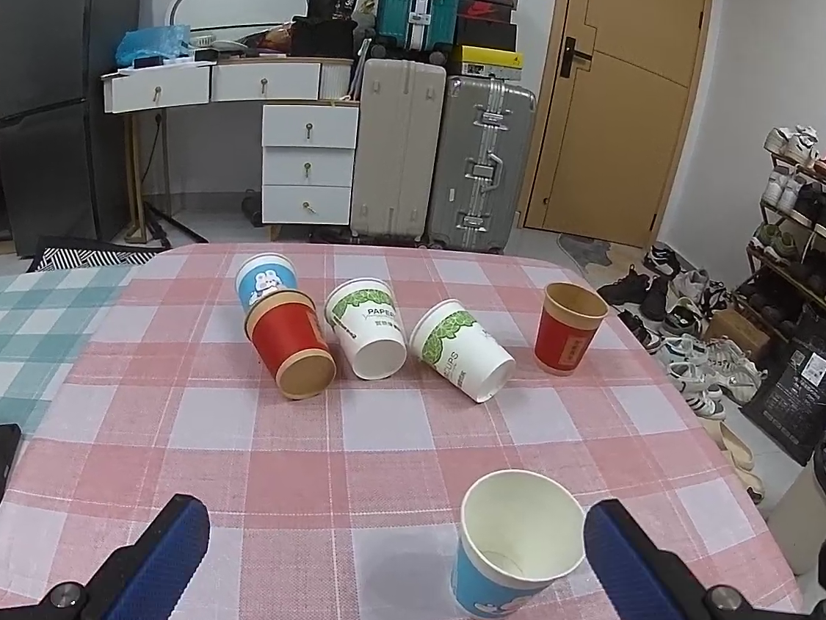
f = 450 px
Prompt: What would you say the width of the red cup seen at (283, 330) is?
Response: Somewhere near 6.9 centimeters.

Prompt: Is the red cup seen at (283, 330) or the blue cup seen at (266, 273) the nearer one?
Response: The red cup is the nearer one.

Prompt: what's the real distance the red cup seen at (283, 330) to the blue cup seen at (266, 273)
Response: My estimate is 11.3 centimeters.

